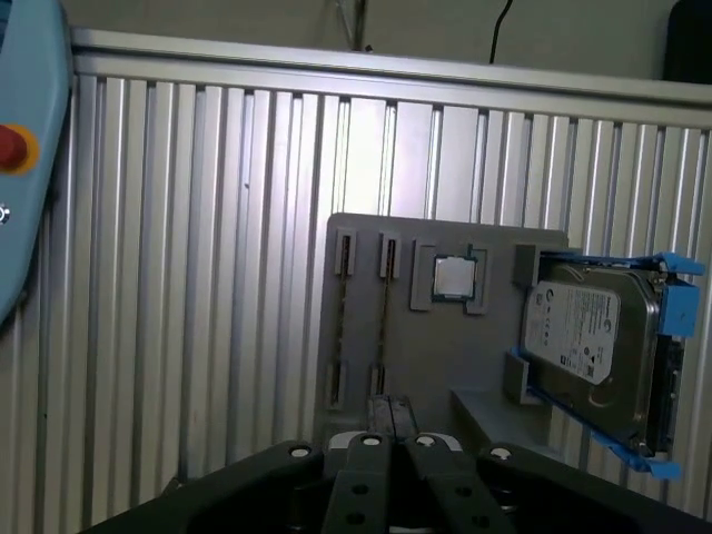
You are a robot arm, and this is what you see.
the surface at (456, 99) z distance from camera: 369mm.
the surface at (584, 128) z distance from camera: 375mm.
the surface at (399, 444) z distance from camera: 113mm.
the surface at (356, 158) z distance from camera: 369mm.
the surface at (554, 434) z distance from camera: 392mm.
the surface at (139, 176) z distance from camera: 362mm.
